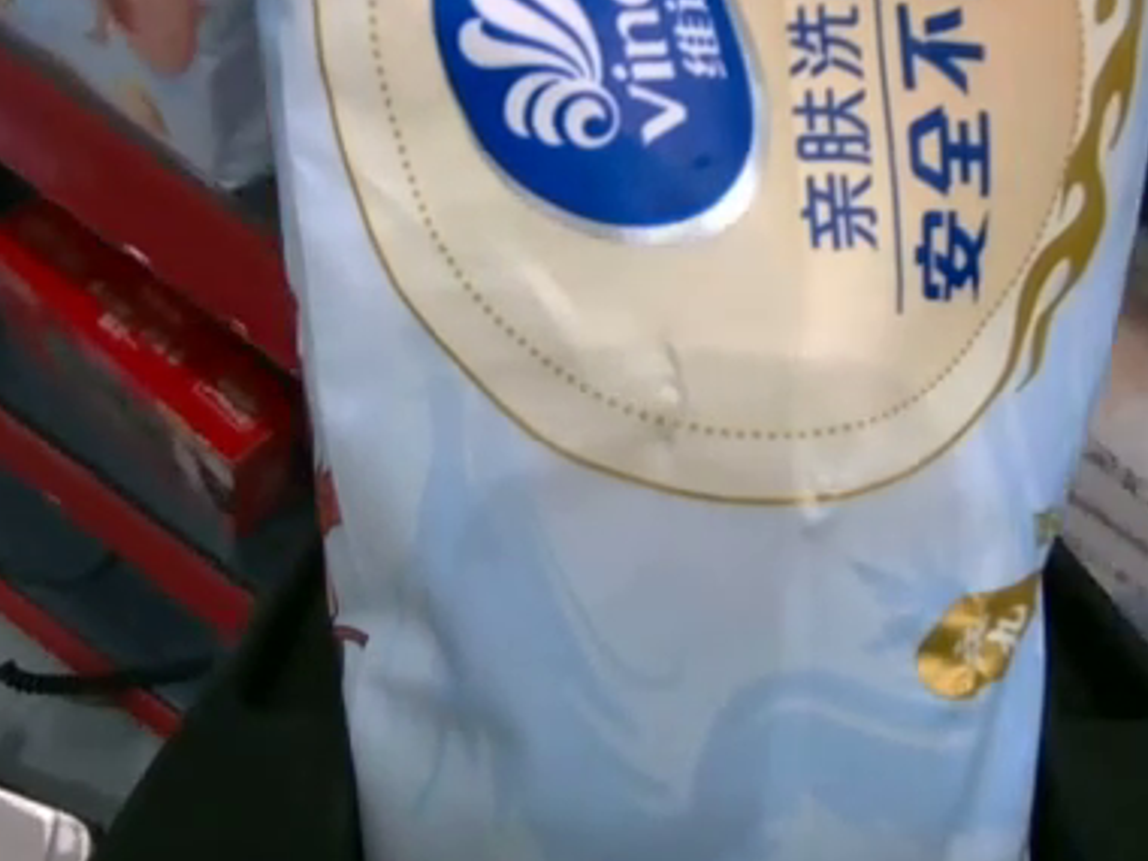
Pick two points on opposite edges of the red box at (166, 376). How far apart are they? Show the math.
Physical span ≈ 25.2 cm
Edge pixels: (9, 216), (282, 494)
Span in pixels = √((282 − 9)² + (494 − 216)²) = 390 px
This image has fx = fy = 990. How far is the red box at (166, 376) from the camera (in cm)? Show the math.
Distance = focal length × physical span / span in pixels = 990 × 25.2 / 390 = 64.0 cm
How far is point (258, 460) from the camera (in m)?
0.654
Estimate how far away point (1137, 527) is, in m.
0.347
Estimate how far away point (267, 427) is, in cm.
64.8
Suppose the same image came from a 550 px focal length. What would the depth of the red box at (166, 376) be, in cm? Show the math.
Distance = focal length × physical span / span in pixels = 550 × 25.2 / 390 = 35.5 cm
